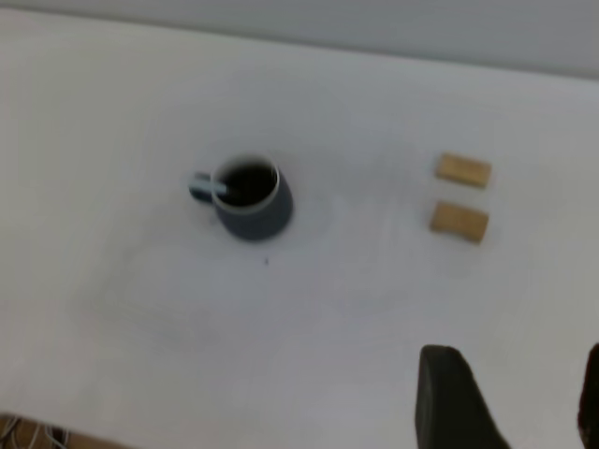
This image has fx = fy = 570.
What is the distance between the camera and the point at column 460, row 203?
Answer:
681 mm
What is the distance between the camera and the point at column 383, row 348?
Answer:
623 mm
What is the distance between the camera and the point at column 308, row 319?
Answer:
645 mm
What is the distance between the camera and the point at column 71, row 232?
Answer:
723 mm
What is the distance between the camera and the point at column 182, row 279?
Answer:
681 mm
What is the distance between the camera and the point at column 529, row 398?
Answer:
587 mm
